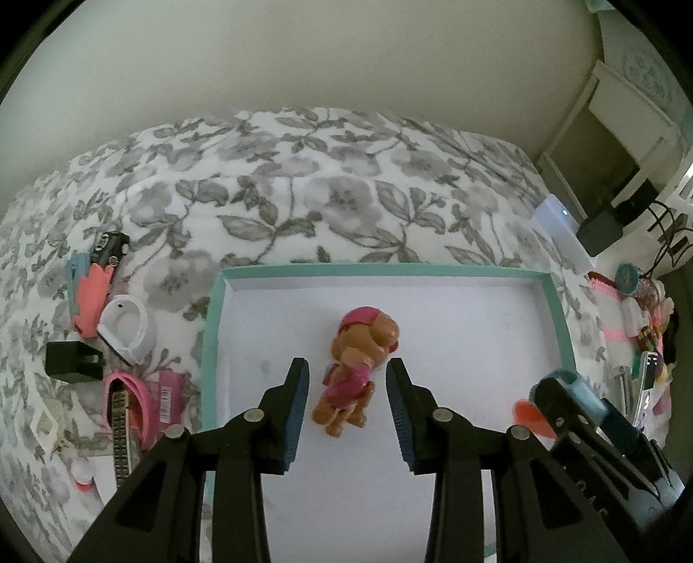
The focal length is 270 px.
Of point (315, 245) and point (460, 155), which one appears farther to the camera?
point (460, 155)

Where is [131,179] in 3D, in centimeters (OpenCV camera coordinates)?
(-27.8, -15.3, 23.7)

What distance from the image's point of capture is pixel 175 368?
16.6 centimetres

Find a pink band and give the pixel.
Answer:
(137,402)

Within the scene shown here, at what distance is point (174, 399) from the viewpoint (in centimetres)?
14.9

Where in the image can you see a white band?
[127,328]

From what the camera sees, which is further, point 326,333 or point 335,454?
point 326,333

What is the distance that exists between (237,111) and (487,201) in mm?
371

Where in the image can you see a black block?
[72,362]

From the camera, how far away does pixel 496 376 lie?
0.614 ft

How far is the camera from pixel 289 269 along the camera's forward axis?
178 millimetres

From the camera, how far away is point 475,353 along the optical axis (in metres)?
0.193

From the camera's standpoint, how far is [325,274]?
185mm

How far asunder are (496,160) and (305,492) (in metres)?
0.464

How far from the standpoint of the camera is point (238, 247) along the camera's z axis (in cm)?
21.0

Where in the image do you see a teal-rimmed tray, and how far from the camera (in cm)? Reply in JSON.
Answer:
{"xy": [211, 346], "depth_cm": 15.3}

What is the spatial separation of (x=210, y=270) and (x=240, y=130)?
0.711 ft

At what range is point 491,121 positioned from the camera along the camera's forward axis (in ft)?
1.155

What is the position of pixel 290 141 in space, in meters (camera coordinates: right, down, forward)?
(-0.065, -0.188, 0.276)

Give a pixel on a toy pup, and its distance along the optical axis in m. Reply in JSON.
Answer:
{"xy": [357, 371], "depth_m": 0.138}

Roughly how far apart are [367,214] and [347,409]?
172mm

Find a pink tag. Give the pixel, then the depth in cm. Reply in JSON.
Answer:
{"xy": [169, 393], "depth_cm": 14.9}

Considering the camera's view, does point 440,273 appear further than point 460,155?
No
